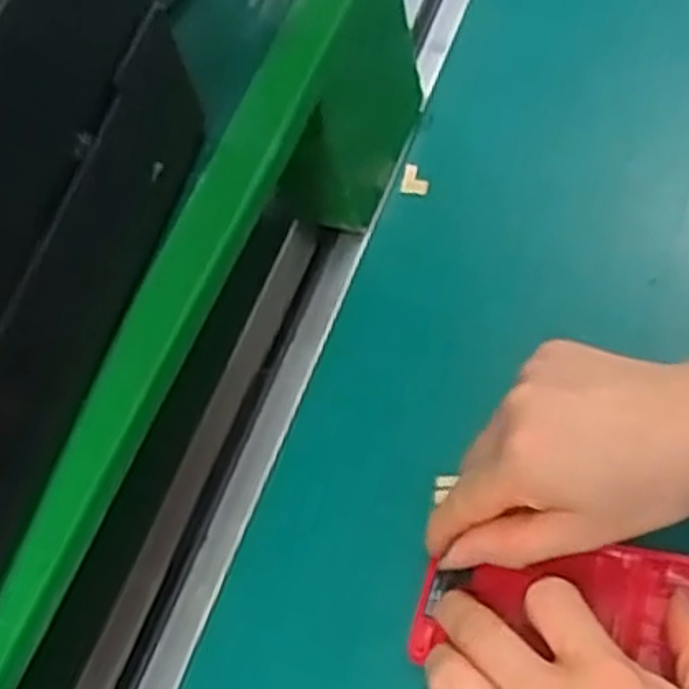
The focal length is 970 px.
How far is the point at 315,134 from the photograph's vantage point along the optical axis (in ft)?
1.417

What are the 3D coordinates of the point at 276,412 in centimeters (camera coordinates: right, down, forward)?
(-2.8, 3.2, 44.5)

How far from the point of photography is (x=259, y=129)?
0.388m

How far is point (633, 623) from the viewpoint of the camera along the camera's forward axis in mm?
359

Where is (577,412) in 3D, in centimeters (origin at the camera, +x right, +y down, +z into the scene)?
(8.2, 2.4, 33.0)

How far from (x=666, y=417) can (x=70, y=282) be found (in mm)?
236

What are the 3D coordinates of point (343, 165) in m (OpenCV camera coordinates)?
(0.002, -0.080, 0.457)

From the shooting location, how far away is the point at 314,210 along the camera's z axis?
479 mm

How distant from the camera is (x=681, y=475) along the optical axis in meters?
0.327

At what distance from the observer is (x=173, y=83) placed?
1.242ft

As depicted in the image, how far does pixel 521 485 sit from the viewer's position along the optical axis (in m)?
0.332

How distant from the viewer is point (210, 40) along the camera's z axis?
430 mm

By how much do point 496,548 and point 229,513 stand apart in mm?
130

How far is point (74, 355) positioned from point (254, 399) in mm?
79

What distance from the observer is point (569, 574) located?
37.1 centimetres
